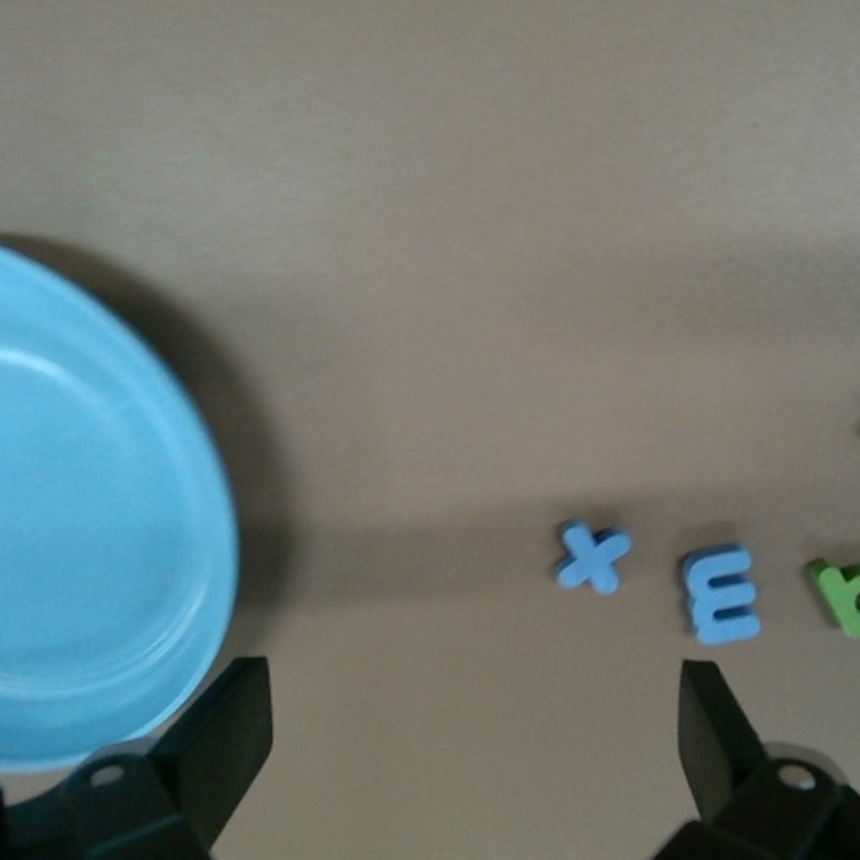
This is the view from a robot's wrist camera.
Input: Lateral offset, tool tip to the blue plate @ (88, 533)?
Output: Left 15.0 centimetres.
Input: How far must the end effector move forward until its tips are level with the blue plate @ (88, 533)?
Output: 9.4 centimetres.
Input: up or down in the cam view to aim at the blue plate @ (88, 533)
Output: Up.
